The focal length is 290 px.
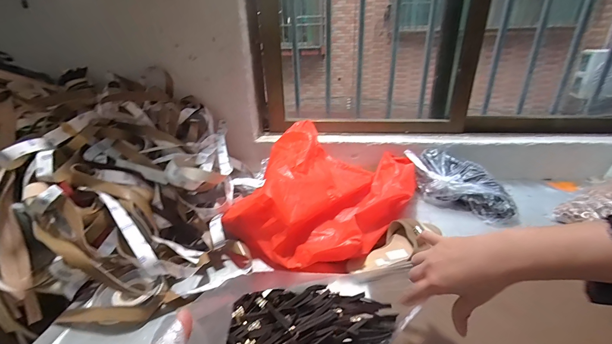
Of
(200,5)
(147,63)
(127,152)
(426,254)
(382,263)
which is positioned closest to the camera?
(426,254)

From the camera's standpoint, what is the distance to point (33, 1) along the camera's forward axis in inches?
32.34

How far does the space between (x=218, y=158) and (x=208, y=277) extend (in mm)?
303

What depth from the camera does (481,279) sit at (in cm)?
32.2

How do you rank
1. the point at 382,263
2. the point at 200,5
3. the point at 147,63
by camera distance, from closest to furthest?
the point at 382,263 < the point at 200,5 < the point at 147,63

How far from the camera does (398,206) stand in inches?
26.71

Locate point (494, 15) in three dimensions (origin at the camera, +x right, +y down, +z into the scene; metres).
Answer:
(0.629, -0.524, 0.978)

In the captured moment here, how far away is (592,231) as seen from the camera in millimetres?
272

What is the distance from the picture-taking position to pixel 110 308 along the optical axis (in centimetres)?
48.2

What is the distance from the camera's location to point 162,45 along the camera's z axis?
83.8 centimetres

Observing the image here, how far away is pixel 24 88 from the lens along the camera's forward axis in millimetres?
699

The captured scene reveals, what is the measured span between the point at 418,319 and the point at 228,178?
516 mm

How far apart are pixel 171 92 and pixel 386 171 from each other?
2.193ft

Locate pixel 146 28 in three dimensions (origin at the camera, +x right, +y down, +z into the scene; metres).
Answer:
(-0.449, -0.405, 0.823)

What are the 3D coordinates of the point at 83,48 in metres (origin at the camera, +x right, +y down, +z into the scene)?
(-0.663, -0.370, 0.871)

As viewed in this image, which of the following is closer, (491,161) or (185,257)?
(185,257)

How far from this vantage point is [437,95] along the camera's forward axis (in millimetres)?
899

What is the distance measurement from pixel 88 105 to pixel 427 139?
3.063 ft

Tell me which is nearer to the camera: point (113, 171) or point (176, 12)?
point (113, 171)

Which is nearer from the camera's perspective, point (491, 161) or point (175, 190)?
point (175, 190)

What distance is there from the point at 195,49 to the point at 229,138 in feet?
0.89

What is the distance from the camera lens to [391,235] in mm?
629

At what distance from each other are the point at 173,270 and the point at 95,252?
0.15 meters
